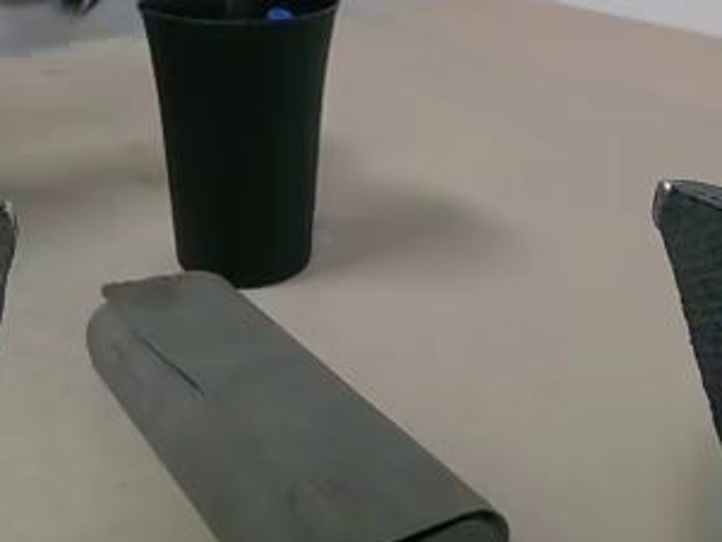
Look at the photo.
measured depth of the point at (574, 423) (cm): 30.8
range to the point at (298, 488) (cm): 23.3
distance camera to the point at (63, 217) (cm): 43.8
